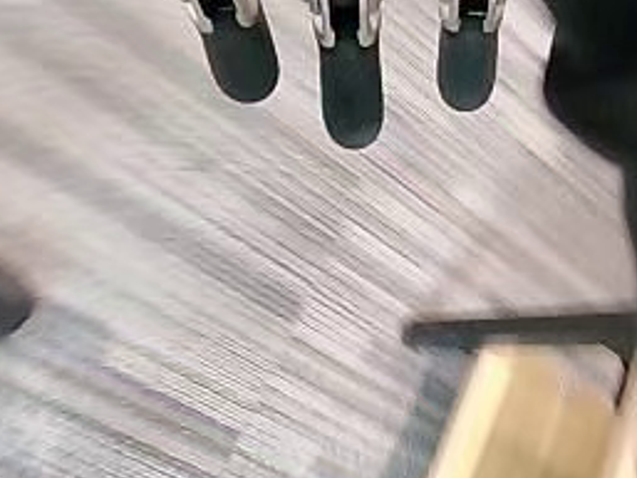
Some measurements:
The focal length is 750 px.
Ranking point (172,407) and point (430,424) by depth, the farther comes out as point (430,424).
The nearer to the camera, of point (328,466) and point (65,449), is point (65,449).
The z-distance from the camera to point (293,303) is 26 in.
